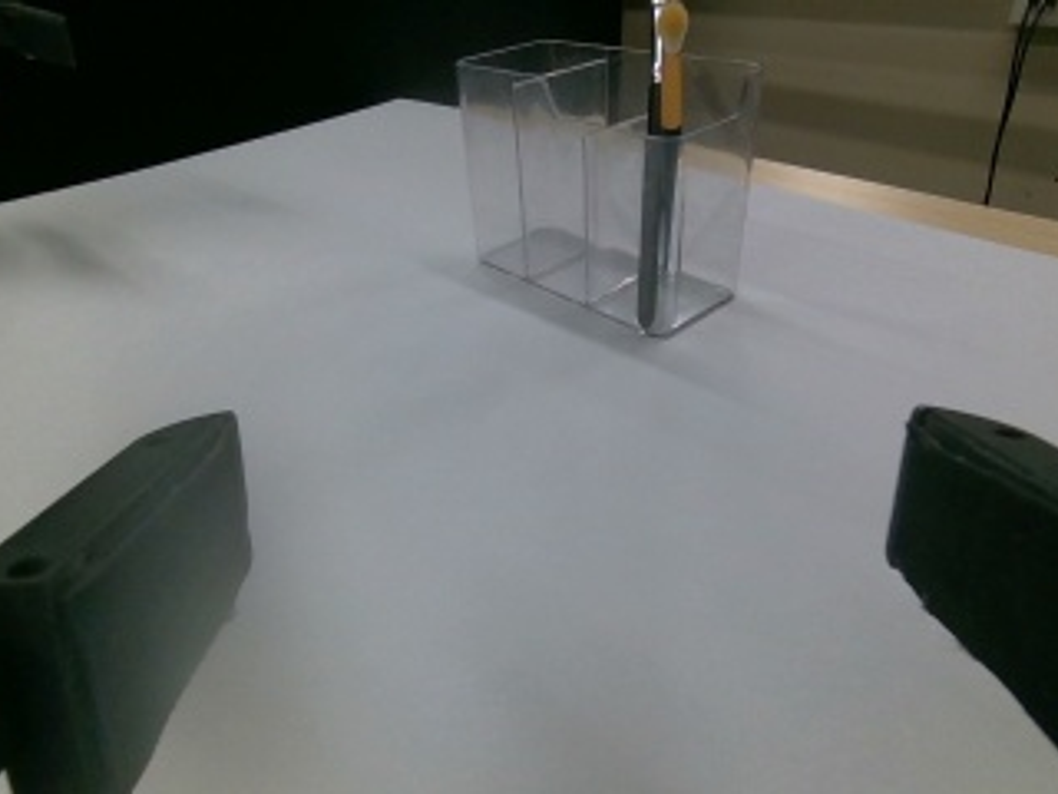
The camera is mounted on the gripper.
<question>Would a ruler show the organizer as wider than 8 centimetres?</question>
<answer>yes</answer>
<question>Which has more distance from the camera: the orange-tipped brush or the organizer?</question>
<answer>organizer</answer>
